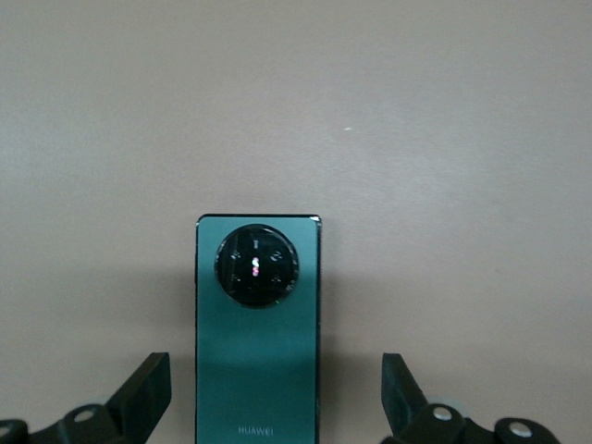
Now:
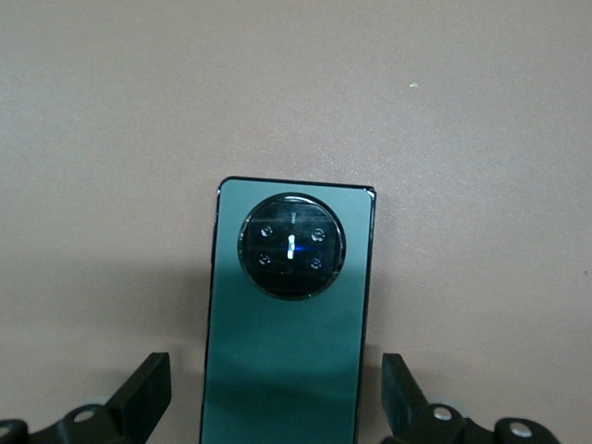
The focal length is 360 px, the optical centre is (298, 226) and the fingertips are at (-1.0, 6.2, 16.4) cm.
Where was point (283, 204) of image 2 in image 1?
[247, 234]
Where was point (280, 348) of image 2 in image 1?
[252, 346]
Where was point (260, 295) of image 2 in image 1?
[234, 305]
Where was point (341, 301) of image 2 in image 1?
[298, 306]
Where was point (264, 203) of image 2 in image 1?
[232, 233]
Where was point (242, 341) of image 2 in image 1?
[223, 342]
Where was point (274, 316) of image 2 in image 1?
[246, 321]
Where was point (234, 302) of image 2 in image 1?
[214, 312]
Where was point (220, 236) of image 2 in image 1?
[200, 261]
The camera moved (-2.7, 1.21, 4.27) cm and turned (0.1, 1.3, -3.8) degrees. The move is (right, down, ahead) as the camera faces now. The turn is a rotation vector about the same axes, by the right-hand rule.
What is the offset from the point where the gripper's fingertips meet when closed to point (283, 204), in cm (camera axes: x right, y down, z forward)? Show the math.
Same point in image 1: (247, 234)
Lens distortion: small
With the camera's turn undone = (247, 234) rotated by (-0.1, -1.3, 3.8) degrees = (238, 231)
Parallax in x = 238 - 283 = -45 px
Pixels from centre = 238 - 298 = -60 px
Depth = (focal length * move right - pixels from centre * move ahead) / parallax = (360 * (-2.7) - (-60) * 4.27) / (-45) = (-972 - (-256.2)) / (-45) = -715.8 / (-45) = 15.9 cm
Right of the camera = (x - centre x) * depth / focal length = (283 - 298) * 15.9 / 360 = -0.7 cm
Down from the camera = (y - centre y) * depth / focal length = (204 - 226) * 15.9 / 360 = -1.0 cm
From the fingertips = (right, down, depth) - fingertips = (-0.7, -1.0, 15.9) - (-1.0, 6.2, 16.4) = (0.3, -7.2, -0.5) cm
If I closed now, would that point be between the fingertips? no
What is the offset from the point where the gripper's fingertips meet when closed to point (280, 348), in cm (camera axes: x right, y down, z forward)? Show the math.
Same point in image 1: (252, 346)
Lens distortion: small
With the camera's turn undone = (252, 346) rotated by (-0.1, -1.3, 3.8) degrees = (236, 344)
Parallax in x = 236 - 280 = -44 px
Pixels from centre = 236 - 298 = -62 px
Depth = (focal length * move right - pixels from centre * move ahead) / parallax = (360 * (-2.7) - (-62) * 4.27) / (-44) = (-972 - (-264.74)) / (-44) = -707.26 / (-44) = 16.1 cm
Right of the camera = (x - centre x) * depth / focal length = (280 - 298) * 16.1 / 360 = -0.8 cm
Down from the camera = (y - centre y) * depth / focal length = (348 - 226) * 16.1 / 360 = 5.5 cm
From the fingertips = (right, down, depth) - fingertips = (-0.8, 5.5, 16.1) - (-1.0, 6.2, 16.4) = (0.2, -0.7, -0.3) cm
If I closed now, would that point be between the fingertips? yes
